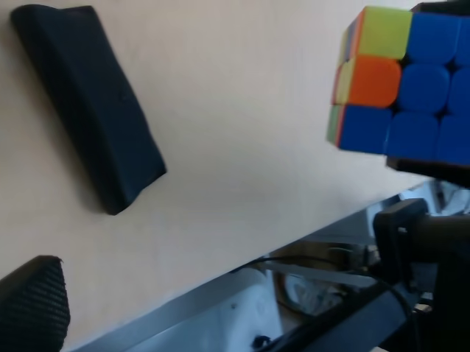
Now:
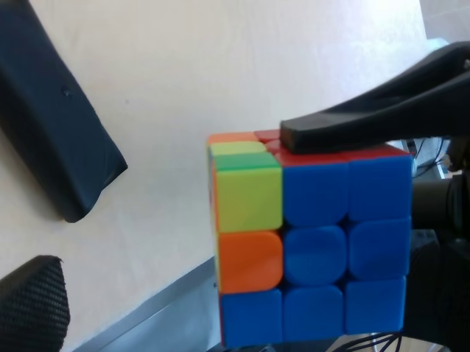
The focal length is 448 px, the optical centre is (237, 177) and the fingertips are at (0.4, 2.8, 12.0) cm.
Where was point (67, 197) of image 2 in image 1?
[112, 189]
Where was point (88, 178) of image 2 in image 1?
[132, 175]
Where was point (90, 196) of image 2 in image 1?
[132, 191]
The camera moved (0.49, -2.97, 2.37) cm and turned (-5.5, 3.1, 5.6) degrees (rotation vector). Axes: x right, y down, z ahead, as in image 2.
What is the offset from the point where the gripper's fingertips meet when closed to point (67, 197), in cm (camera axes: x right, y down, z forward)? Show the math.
In image 1: (112, 189)
Lens distortion: small
Without the rotation = (112, 189) rotated by (5.5, -3.1, -5.6) degrees = (85, 159)
Disparity in y = 159 - 197 = -38 px
Pixels from centre = 159 - 177 = -18 px
Depth = (focal length * move down - pixels from centre * move ahead) / disparity = (448 * (-2.97) - (-18) * 2.37) / (-38) = (-1330.56 - (-42.66)) / (-38) = -1287.9 / (-38) = 33.9 cm
Right of the camera ≈ -12.7 cm
Down from the camera ≈ 1.5 cm
Offset = (right, down, depth) - fingertips = (-12.7, 1.5, 33.9) - (0.4, 2.8, 12.0) = (-13.1, -1.3, 21.9) cm
Would closing now pinch that exact spot? no
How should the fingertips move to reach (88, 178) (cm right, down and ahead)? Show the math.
In image 1: (132, 175)
Lens distortion: small
Without the rotation = (132, 175) rotated by (5.5, -3.1, -5.6) degrees = (104, 143)
Disparity in y = 143 - 178 = -35 px
Pixels from centre = 143 - 177 = -34 px
Depth = (focal length * move down - pixels from centre * move ahead) / disparity = (448 * (-2.97) - (-34) * 2.37) / (-35) = (-1330.56 - (-80.58)) / (-35) = -1249.98 / (-35) = 35.7 cm
Right of the camera = (x - centre x) * depth / focal length = (88 - 237) * 35.7 / 448 = -11.9 cm
Down from the camera = (y - centre y) * depth / focal length = (178 - 177) * 35.7 / 448 = 0.1 cm
Offset = (right, down, depth) - fingertips = (-11.9, 0.1, 35.7) - (0.4, 2.8, 12.0) = (-12.3, -2.7, 23.7) cm
Would closing now pinch that exact spot? no
